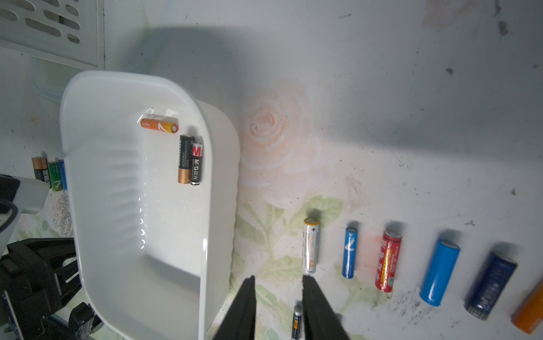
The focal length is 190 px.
### How far should I advance the hand so its fingertips are level with the white battery located at <310, 222>? Give it in m. Return JSON.
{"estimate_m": 0.077}

### from the fingertips, is the red battery located at <391, 242> under 0.2 meters away
Return JSON.
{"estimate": true}

### What planar move lines the claw up with the black-and-copper battery located at <185, 138>, no forward motion? Give it in m. Return JSON. Use signs: + is right and up.
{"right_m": -0.092, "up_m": 0.031}

### Identify whether the blue battery located at <447, 250> is left or right of the gripper in the image. Return JSON.
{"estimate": "right"}

### how far away is the black-and-copper battery located at <185, 138> from the camera in this shot
Give it in m. Return JSON.
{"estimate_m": 0.197}

### tcp to the blue battery located at <447, 250> along the approach axis, how far
Give it in m. Return JSON.
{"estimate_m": 0.044}

